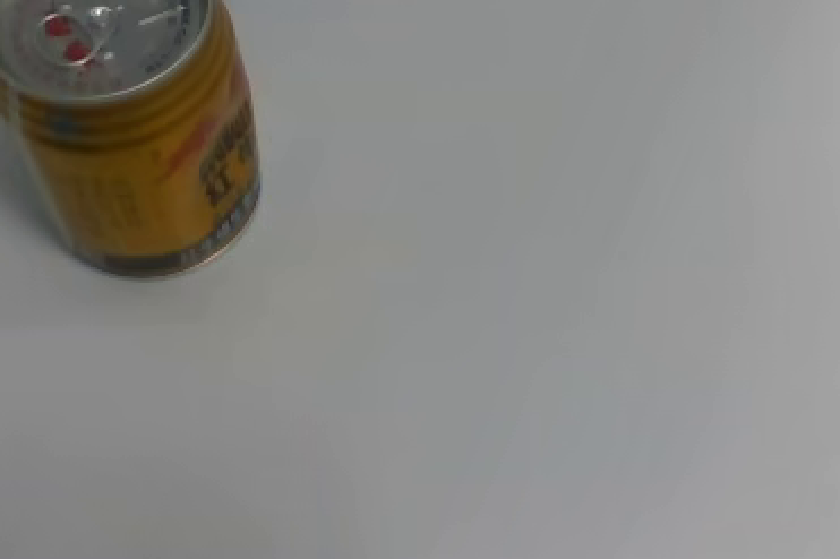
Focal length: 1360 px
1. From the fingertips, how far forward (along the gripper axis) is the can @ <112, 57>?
Roughly 23.0 cm.
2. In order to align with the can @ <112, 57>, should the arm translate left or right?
Going by the photo, left.
